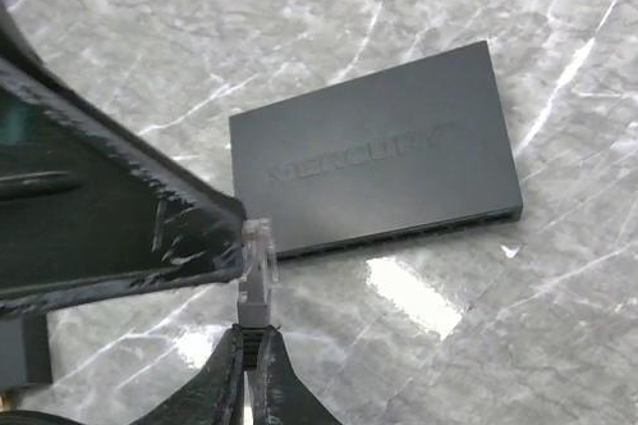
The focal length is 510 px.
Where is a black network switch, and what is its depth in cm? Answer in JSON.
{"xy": [376, 144], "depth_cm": 28.6}
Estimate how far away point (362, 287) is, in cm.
29.9
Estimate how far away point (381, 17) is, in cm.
33.0
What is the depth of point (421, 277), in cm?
28.7
